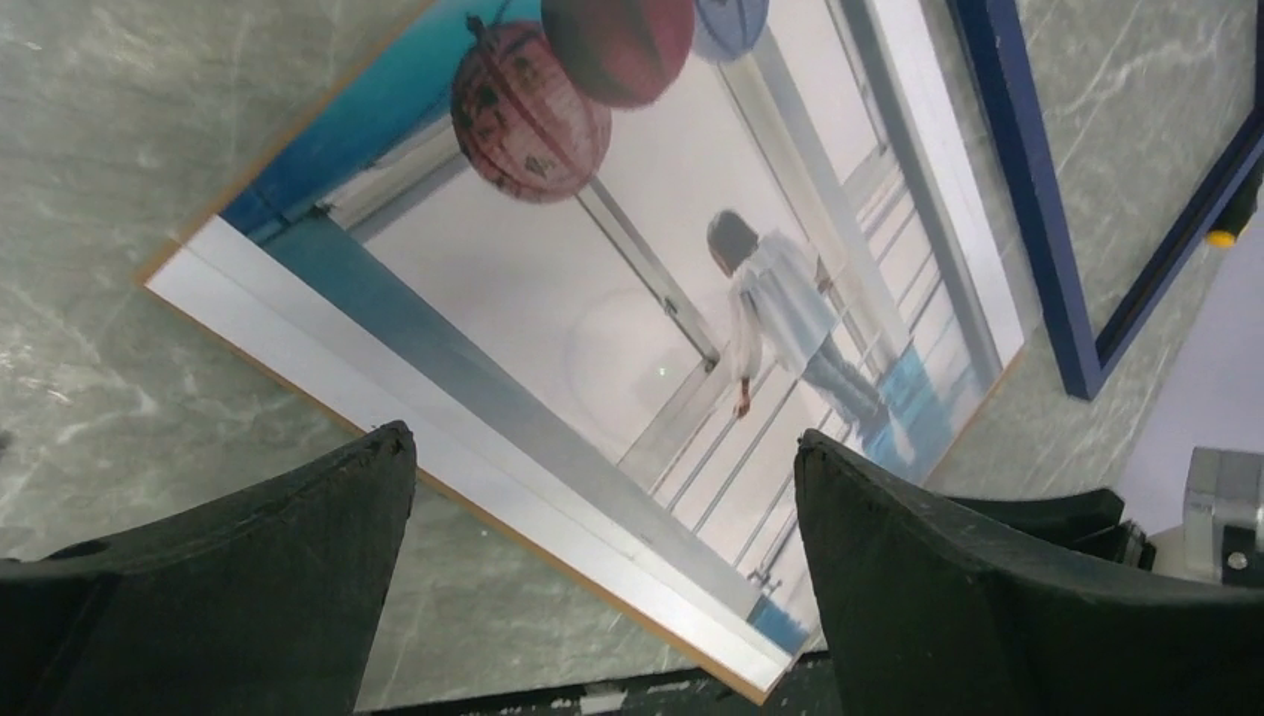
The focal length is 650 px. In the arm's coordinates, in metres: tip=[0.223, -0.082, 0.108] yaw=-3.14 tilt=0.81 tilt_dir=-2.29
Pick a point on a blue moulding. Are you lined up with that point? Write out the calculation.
Blue moulding: pixel (392, 103)
Where the gripper would land if lowered vertically: (457, 339)
Error right in the image ≈ -0.015 m
Error up in the image ≈ 0.076 m
Image right, in the arm's axes = (cos(yaw), sin(yaw)) = (cos(-3.14), sin(-3.14)) = (-1.000, -0.002)
Image up, in the arm's axes = (-sin(yaw), cos(yaw)) = (0.002, -1.000)
Move = error right * image right + error up * image up = -0.015 * (-1.000, -0.002) + 0.076 * (0.002, -1.000) = (0.015, -0.076) m
Goal = tip + move = (0.223, -0.082) + (0.015, -0.076) = (0.238, -0.158) m
Length of the move = sqrt(0.015^2 + (-0.076)^2) = 0.077 m
Lined up (within 0.02 m)? 0.077 >= 0.02, so no
